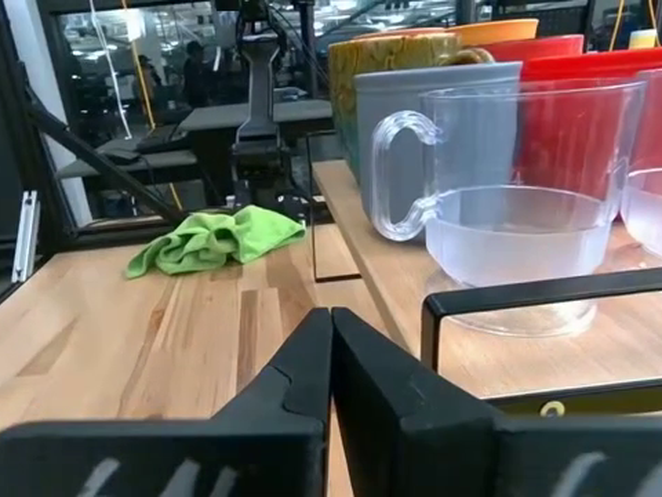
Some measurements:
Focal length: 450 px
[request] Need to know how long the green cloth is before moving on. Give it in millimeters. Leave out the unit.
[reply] 257
